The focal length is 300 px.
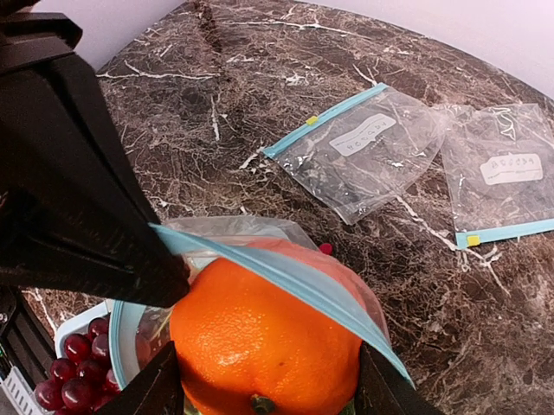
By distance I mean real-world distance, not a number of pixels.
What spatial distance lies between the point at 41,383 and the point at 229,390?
0.15m

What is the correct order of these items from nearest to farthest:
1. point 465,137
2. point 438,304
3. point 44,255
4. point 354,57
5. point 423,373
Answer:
1. point 44,255
2. point 423,373
3. point 438,304
4. point 465,137
5. point 354,57

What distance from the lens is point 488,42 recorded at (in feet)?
1.23

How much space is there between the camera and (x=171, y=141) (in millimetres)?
365

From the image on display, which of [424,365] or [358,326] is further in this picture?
[424,365]

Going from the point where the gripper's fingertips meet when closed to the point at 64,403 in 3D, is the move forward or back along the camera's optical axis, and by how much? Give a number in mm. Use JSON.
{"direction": "forward", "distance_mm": 26}

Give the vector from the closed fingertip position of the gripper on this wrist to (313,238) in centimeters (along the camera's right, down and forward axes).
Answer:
(4.3, -2.3, 19.2)

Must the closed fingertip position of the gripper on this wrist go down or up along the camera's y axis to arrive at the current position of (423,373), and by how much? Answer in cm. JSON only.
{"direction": "down", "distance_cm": 9.7}

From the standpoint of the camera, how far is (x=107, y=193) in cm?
6.5

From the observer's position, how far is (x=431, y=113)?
0.31m

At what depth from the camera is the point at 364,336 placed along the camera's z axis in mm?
77

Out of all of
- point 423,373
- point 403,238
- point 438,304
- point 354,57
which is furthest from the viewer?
point 354,57

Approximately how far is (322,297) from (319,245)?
0.21 m

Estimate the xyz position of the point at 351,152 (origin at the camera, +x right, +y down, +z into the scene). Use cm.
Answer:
(8.8, -5.9, 30.4)

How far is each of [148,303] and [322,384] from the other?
0.06 m

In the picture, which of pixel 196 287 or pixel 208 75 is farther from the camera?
pixel 208 75

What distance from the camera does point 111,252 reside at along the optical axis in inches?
2.78

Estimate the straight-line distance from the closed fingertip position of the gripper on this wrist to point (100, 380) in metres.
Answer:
0.12

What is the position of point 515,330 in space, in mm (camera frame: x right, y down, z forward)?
(251, 125, 211)

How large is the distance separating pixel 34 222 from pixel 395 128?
338 mm

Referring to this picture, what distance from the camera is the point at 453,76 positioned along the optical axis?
14.45 inches

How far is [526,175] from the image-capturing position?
0.27 m

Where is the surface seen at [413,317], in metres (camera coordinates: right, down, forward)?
(0.133, 0.101, 0.238)

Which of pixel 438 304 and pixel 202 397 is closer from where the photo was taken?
pixel 202 397

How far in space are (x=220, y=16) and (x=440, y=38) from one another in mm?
431

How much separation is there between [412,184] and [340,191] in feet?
0.28

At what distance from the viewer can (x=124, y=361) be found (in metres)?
0.09
